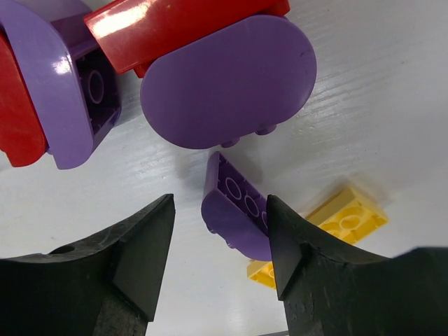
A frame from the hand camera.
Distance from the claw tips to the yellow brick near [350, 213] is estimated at 8 cm.
